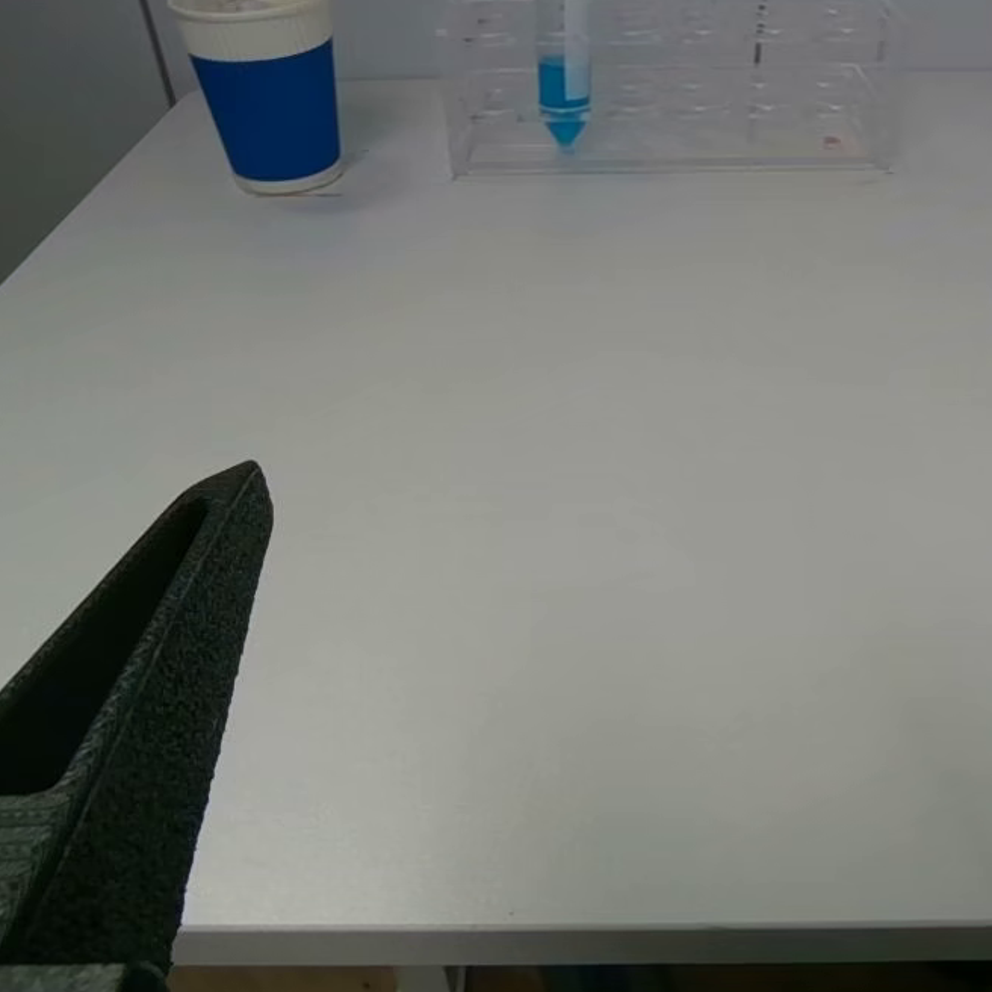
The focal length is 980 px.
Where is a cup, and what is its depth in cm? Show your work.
Position in the image: (269, 79)
Edge pixels: (200, 90), (334, 81)
Apparent size = √((334 − 200)² + (90 − 81)²) = 134 px
Real size ≈ 6.7 cm
Distance from the camera = focal length × real size / apparent size = 980 × 6.7 / 134 = 49.0 cm
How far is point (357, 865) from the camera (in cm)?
23.2
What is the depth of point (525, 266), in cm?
45.4
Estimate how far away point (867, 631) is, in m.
0.281
